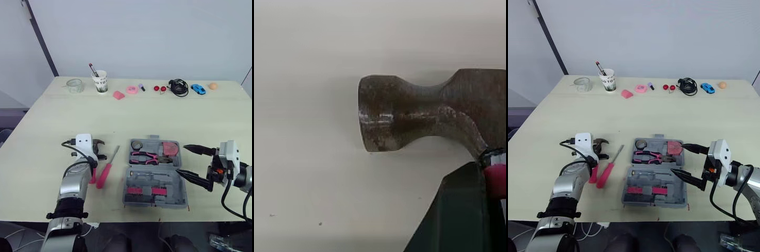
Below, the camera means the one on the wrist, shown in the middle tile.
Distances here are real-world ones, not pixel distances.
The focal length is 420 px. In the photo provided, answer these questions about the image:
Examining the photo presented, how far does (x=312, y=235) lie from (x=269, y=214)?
14 mm

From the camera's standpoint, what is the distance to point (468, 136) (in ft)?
0.32

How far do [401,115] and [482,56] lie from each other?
43 millimetres

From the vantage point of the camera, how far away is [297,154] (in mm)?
122

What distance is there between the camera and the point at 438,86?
10.3 centimetres

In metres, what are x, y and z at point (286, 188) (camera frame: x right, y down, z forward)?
(-0.024, 0.017, 0.118)

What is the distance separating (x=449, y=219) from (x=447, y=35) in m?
0.08

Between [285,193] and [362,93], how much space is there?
0.04 meters

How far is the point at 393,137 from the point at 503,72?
0.102 feet

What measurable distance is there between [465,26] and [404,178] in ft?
0.19

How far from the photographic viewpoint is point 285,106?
5.19 inches

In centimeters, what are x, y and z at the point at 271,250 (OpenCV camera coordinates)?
(-2.6, 3.1, 11.0)

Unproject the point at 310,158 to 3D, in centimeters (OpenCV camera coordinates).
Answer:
(-1.8, 0.9, 12.1)

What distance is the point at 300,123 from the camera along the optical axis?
0.13 meters

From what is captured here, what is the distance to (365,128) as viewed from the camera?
0.341 ft

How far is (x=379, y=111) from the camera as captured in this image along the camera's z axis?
0.335 ft

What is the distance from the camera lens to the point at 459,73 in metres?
0.10

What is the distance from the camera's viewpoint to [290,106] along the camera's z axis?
132 mm
